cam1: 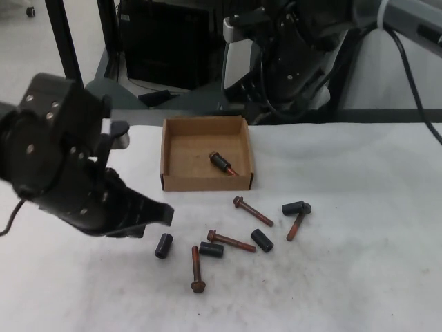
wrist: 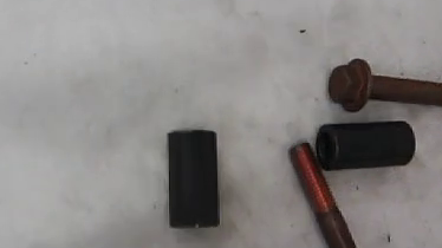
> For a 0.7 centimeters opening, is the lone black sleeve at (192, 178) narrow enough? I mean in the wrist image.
No.
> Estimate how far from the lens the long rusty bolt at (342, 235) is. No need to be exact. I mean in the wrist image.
Roughly 22 centimeters.
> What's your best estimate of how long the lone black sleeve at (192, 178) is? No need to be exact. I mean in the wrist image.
3 centimeters end to end.
